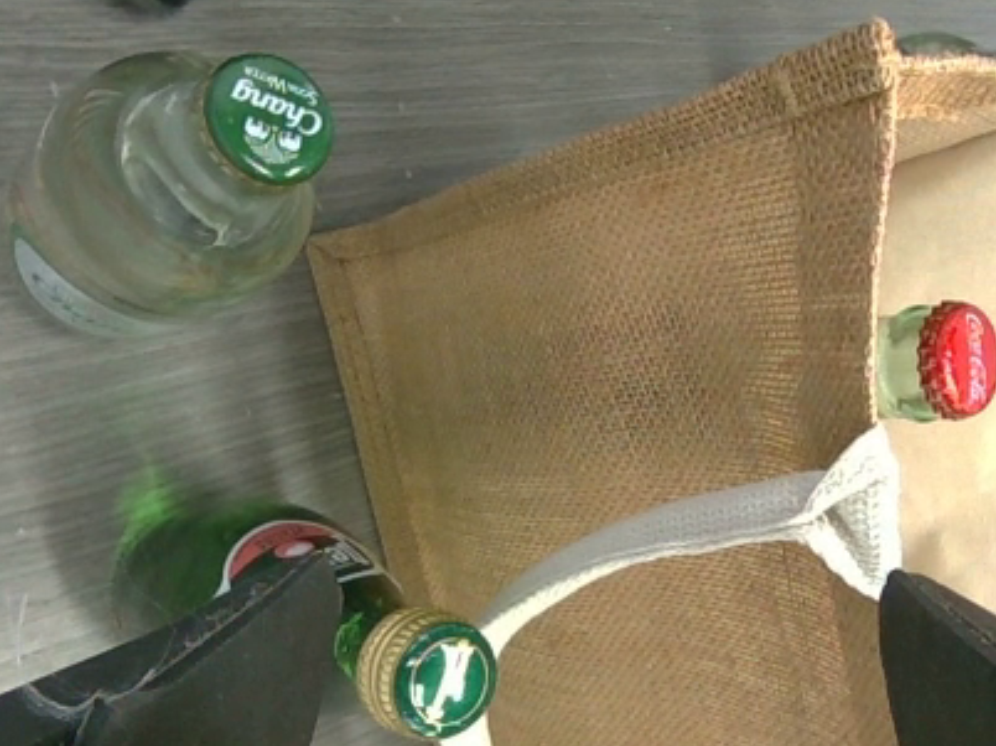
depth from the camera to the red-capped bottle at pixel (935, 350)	22.2 cm
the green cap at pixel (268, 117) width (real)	2.5 cm
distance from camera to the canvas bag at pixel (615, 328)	27.0 cm
